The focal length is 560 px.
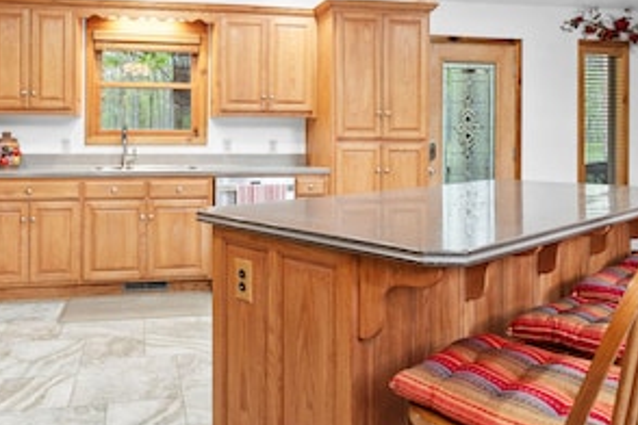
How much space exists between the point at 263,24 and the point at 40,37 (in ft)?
5.98

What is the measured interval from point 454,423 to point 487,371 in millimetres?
149

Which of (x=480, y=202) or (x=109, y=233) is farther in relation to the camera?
(x=109, y=233)

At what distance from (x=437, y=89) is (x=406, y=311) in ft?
13.9

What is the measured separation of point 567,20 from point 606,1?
0.37m

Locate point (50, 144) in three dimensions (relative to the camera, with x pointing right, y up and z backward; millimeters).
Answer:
(-2286, 581, -4408)

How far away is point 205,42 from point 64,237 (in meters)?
2.00

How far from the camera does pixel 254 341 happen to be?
1689 mm

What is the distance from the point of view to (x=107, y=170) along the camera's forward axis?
159 inches

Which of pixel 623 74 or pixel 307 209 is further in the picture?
pixel 623 74

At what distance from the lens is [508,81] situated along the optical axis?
573cm

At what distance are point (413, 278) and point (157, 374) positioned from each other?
1.93m

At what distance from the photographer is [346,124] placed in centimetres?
457

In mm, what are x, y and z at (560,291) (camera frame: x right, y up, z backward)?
(911, -278, -2392)

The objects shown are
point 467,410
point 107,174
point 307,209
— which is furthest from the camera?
point 107,174

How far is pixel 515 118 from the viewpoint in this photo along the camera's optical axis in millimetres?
5767

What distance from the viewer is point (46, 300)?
157 inches

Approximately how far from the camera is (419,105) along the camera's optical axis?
4743 mm

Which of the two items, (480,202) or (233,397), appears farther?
(480,202)

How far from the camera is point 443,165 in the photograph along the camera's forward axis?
5629 millimetres

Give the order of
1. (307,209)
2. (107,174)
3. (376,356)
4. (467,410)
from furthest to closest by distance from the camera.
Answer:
(107,174) > (307,209) > (376,356) > (467,410)

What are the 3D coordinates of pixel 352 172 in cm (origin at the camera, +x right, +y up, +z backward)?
(24, 37, -470)

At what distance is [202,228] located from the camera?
14.1ft
